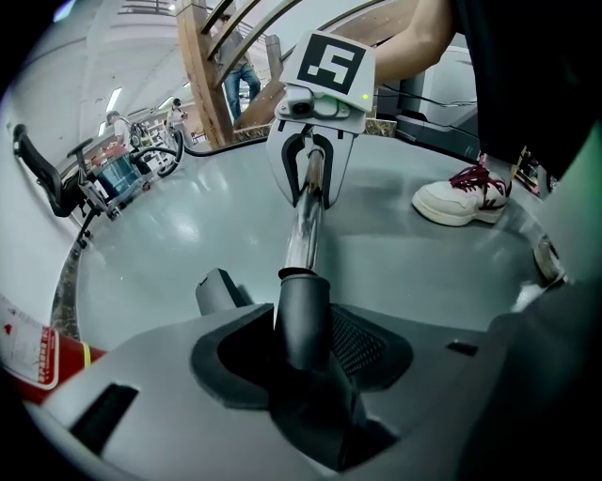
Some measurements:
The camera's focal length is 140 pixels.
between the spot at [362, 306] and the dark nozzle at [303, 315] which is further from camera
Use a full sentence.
Seen from the camera, of the spot at [362, 306] and the dark nozzle at [303, 315] the further one is the spot at [362, 306].
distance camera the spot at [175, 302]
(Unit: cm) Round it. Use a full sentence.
Along the camera's viewing axis, the spot at [175, 302] is 16 centimetres out.
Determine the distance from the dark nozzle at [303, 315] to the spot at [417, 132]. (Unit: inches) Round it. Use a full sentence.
Measured point to point, the dark nozzle at [303, 315] and the spot at [417, 132] are 39 inches apart.
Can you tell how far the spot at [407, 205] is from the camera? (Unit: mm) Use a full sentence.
The camera is separated from the spot at [407, 205] by 253 millimetres.
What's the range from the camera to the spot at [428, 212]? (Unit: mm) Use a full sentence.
In camera coordinates, the spot at [428, 212] has a depth of 210 millimetres.
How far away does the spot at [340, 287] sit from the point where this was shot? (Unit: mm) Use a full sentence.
In this image, the depth of the spot at [340, 287] is roughly 164 millimetres.
